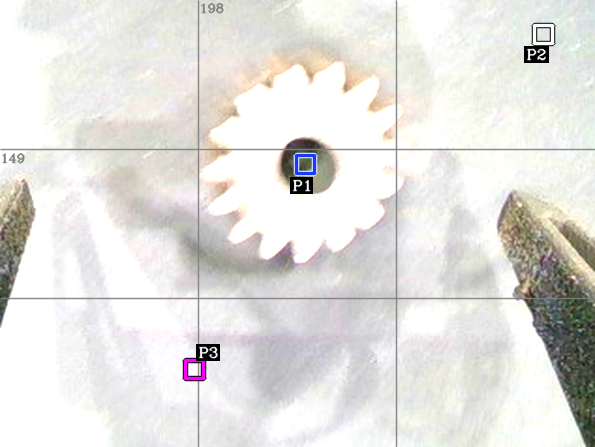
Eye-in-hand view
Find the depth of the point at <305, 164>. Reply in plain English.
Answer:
The depth is 14 cm.
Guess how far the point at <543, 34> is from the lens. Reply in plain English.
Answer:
Depth: 16 cm.
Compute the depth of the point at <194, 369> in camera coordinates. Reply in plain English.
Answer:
Estimated at 18 cm.
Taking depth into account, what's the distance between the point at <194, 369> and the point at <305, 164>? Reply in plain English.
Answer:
Just about 8 cm.
